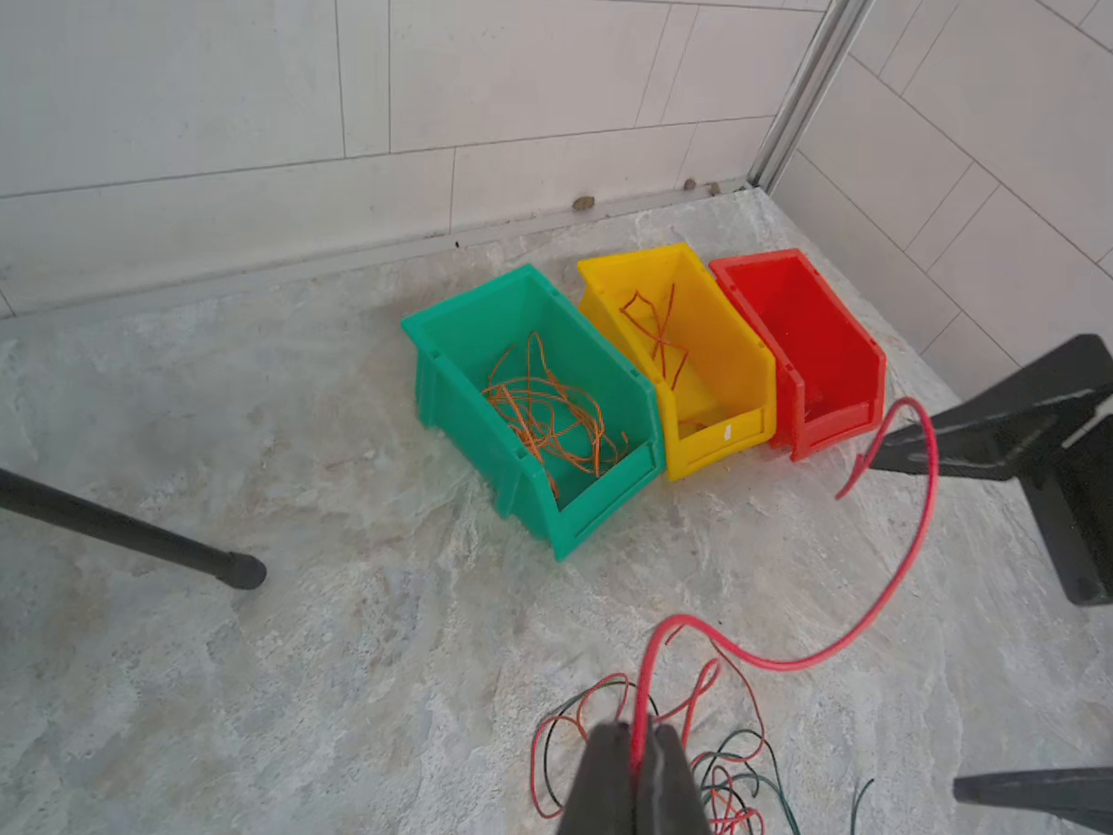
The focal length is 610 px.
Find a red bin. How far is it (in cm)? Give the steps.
Pixel: (827, 354)
Edges: (776, 251), (842, 439)
Apparent span = sqrt((842 - 776)**2 + (439 - 251)**2) = 199 px
Physical span ~ 18.2 cm
Distance = focal length * physical span / apparent span = 610 * 18.2 / 199 = 55.8 cm
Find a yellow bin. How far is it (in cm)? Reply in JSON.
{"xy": [705, 361], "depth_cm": 56.3}
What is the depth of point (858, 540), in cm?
52.8
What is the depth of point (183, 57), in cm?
38.7
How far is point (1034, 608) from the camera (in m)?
0.551
